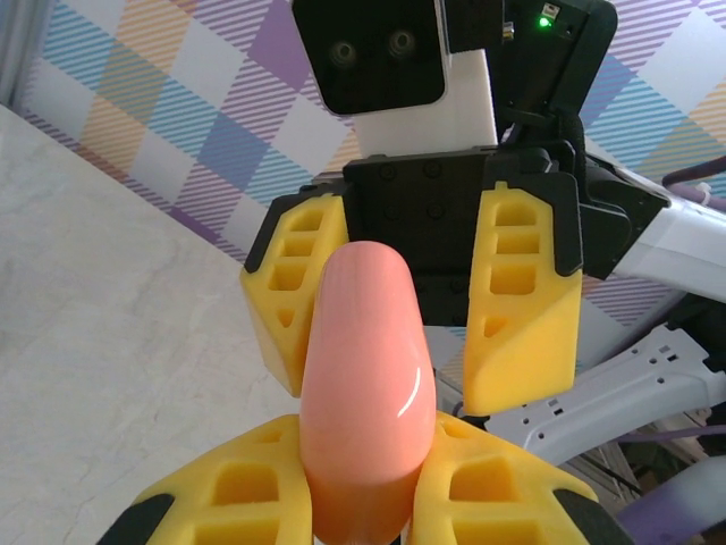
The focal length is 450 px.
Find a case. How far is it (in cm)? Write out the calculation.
Pixel: (365, 376)
Edges: (301, 393), (436, 393)
Size in pixels = 436 − 301 = 135 px
Actual size ≈ 2.2 cm
Distance from the camera = focal length × actual size ÷ size in pixels = 450 × 2.2 ÷ 135 = 7.3 cm
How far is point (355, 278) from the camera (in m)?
0.086
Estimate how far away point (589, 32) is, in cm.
19.7
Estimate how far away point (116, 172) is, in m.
0.717
